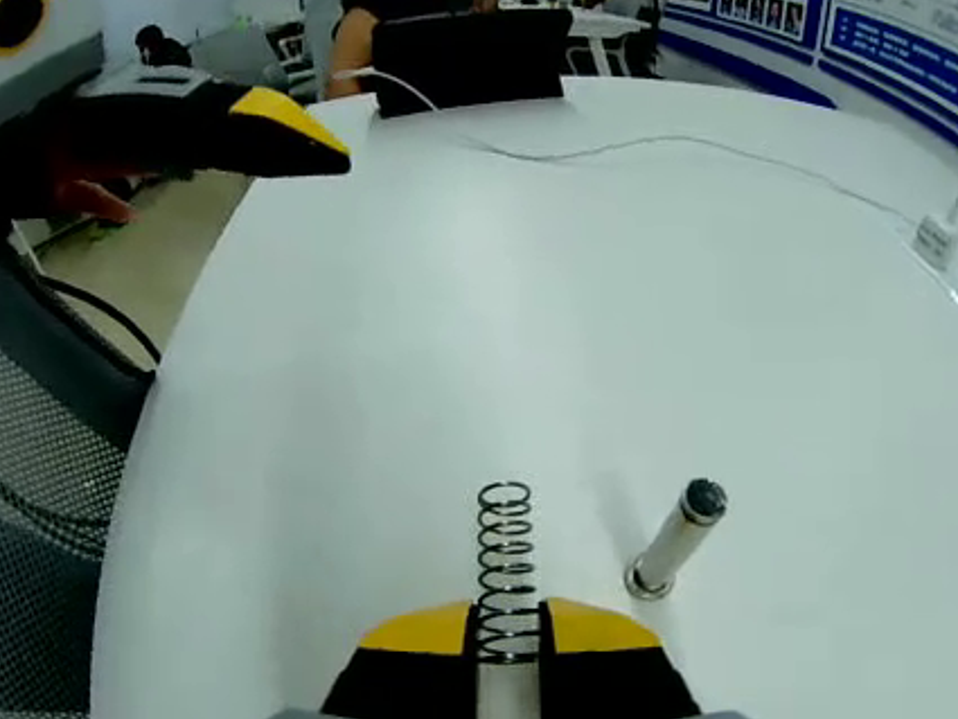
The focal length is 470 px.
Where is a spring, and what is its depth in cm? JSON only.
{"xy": [501, 537], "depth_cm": 15.6}
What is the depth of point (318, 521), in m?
0.158
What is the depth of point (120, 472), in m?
0.188
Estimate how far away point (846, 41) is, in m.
1.534
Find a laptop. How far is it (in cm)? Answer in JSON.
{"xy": [463, 59], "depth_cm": 44.1}
